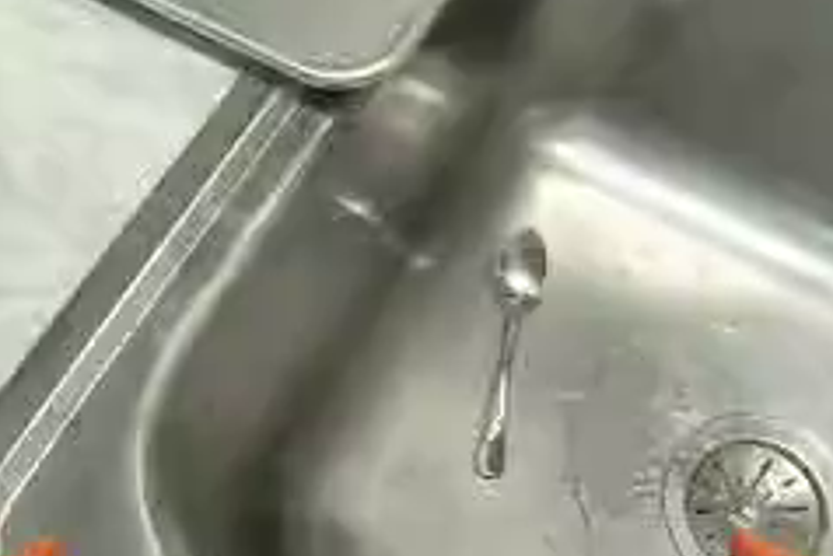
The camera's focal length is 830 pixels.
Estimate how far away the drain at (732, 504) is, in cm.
49.0
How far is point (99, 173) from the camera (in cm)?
32.4
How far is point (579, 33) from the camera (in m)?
0.466
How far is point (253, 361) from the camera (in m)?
0.356
